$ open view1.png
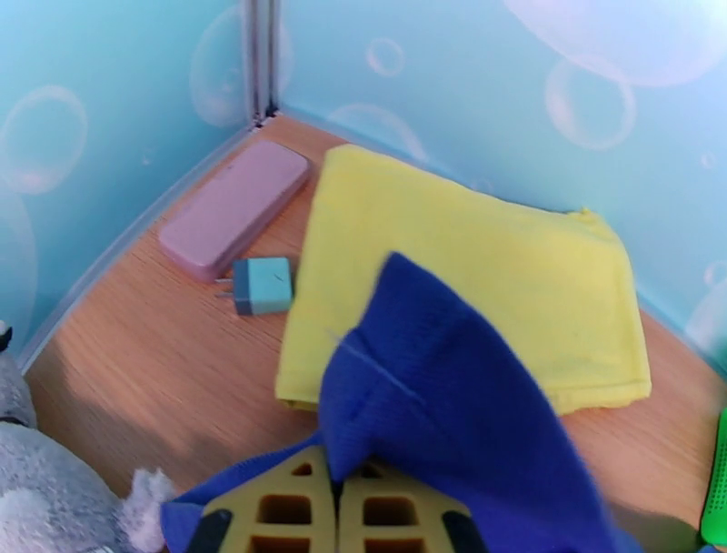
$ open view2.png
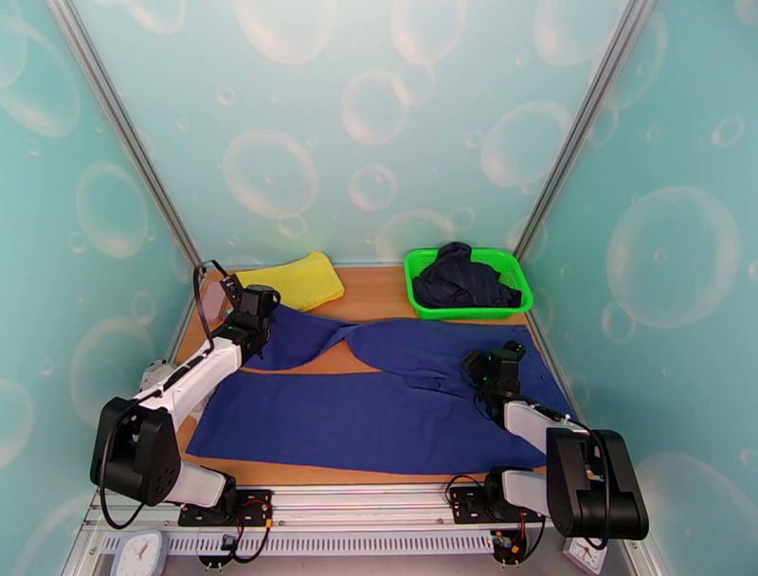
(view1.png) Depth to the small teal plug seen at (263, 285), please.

Depth: 29.6cm.

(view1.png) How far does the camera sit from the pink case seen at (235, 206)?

Its depth is about 33.4cm.

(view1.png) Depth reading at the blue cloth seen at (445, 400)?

Approximately 7.7cm.

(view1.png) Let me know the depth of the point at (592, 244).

About 32.7cm from the camera.

